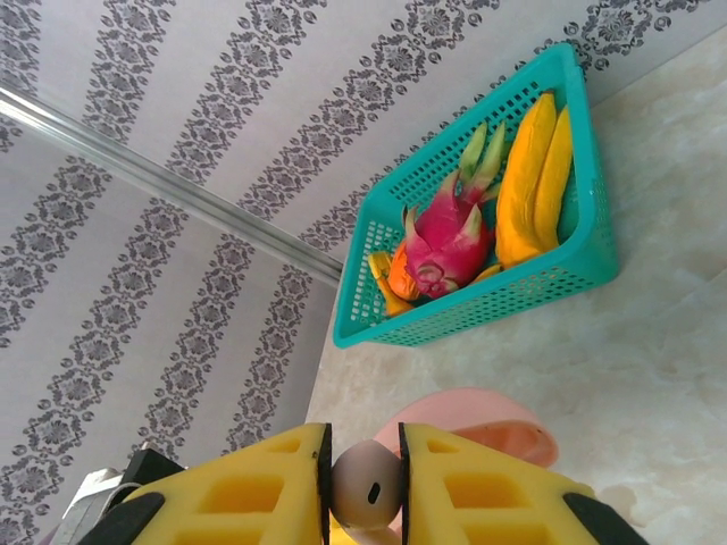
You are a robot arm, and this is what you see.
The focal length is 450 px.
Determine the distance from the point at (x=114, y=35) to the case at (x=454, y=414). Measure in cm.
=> 66.7 centimetres
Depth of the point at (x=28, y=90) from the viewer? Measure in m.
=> 0.673 metres
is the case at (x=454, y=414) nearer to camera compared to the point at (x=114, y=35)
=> Yes
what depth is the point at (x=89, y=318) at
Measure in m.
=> 0.665 metres
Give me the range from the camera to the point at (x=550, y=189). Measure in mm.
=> 462 millimetres
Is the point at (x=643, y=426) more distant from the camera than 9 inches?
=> Yes
